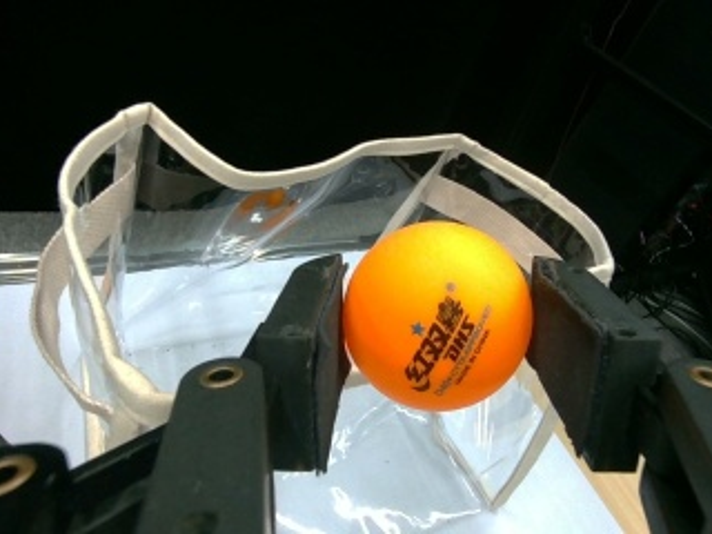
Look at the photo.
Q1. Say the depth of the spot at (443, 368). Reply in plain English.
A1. In this image, the depth of the spot at (443, 368) is roughly 8.7 centimeters.

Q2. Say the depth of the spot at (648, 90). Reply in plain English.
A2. In this image, the depth of the spot at (648, 90) is roughly 99.8 centimeters.

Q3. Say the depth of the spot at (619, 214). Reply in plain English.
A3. In this image, the depth of the spot at (619, 214) is roughly 142.7 centimeters.

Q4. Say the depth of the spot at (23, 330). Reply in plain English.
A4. In this image, the depth of the spot at (23, 330) is roughly 37.3 centimeters.

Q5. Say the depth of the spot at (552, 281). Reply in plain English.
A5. In this image, the depth of the spot at (552, 281) is roughly 8.9 centimeters.

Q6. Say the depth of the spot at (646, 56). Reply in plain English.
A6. In this image, the depth of the spot at (646, 56) is roughly 114.1 centimeters.

